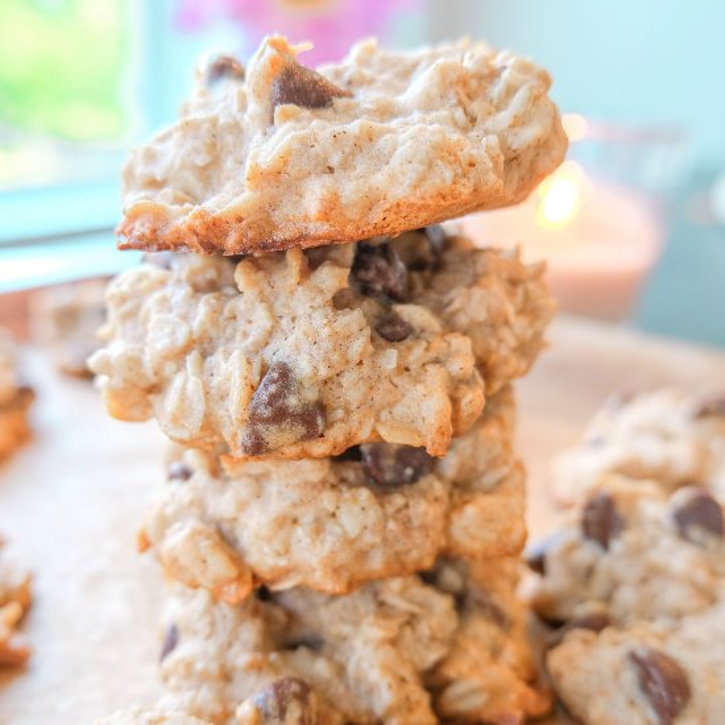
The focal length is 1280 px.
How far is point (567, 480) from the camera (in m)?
0.26
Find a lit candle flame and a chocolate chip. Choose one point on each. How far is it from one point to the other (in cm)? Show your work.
Lit candle flame: at (559, 197), depth ≈ 35.5 cm
Chocolate chip: at (281, 411), depth ≈ 16.5 cm
Offset in the image plane ≈ 8.3 cm
Depth offset = 35.5 - 16.5 = 19.0 cm
Distance = √(offset in the image plane² + depth offset²) = √(8.3² + 19.0²) = 20.7 cm
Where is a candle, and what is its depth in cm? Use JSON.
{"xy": [580, 240], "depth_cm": 37.4}
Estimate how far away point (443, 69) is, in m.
0.17
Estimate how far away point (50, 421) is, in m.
0.29
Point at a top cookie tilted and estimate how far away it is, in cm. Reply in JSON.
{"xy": [340, 148], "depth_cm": 16.1}
